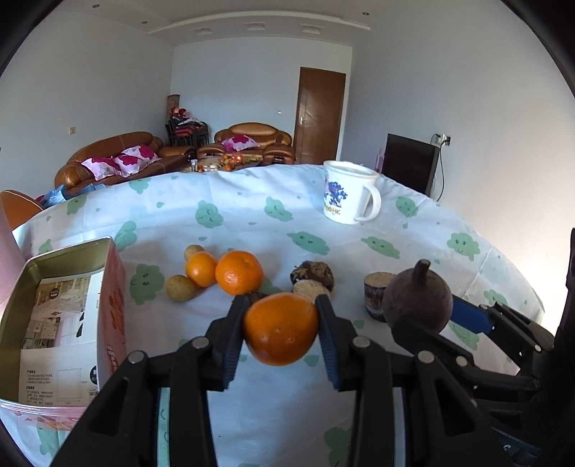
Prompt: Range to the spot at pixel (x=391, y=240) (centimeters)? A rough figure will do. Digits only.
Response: 34

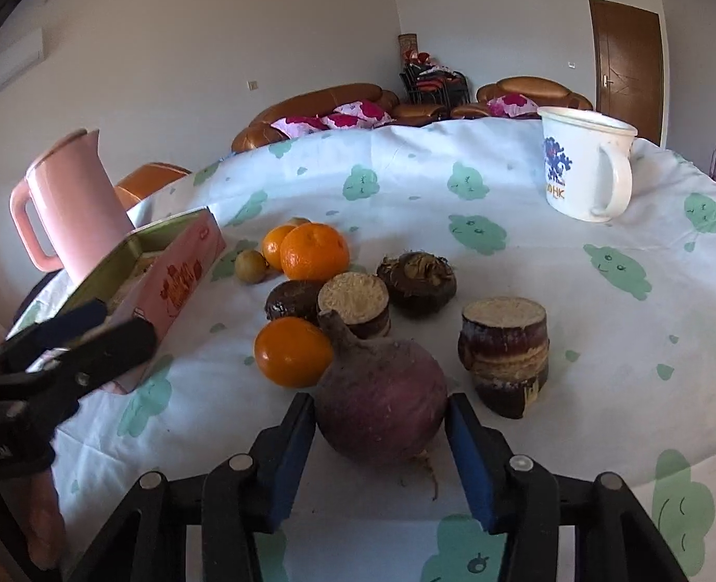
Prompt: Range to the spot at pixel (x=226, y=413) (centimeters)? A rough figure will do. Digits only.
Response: 15

